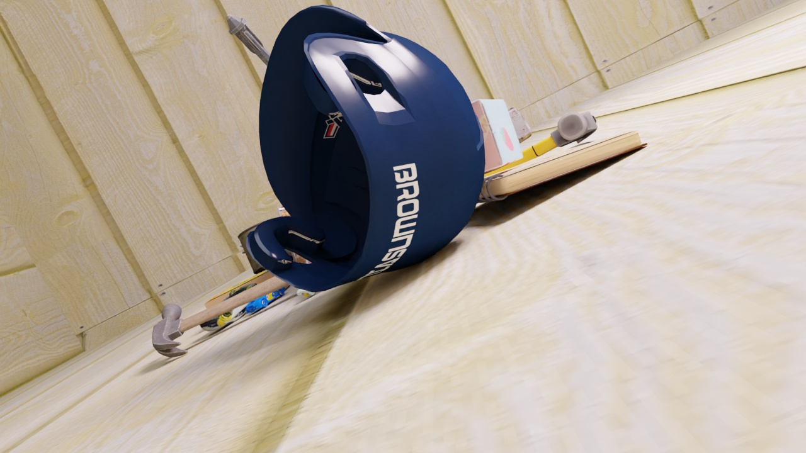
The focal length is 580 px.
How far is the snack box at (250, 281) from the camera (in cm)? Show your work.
Endpoints: (205, 305), (270, 273)
Actual span ≈ 12.3 cm
Apparent span = √((270 - 205)² + (305 - 273)²) = 72 px
Depth = focal length × actual span / apparent span = 580 × 12.3 / 72 = 99.1 cm
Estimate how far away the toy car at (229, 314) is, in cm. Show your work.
Endpoints: (253, 283), (212, 331)
Actual span ≈ 9.5 cm
Apparent span = √((253 - 212)² + (331 - 283)²) = 63 px
Depth = focal length × actual span / apparent span = 580 × 9.5 / 63 = 87.5 cm
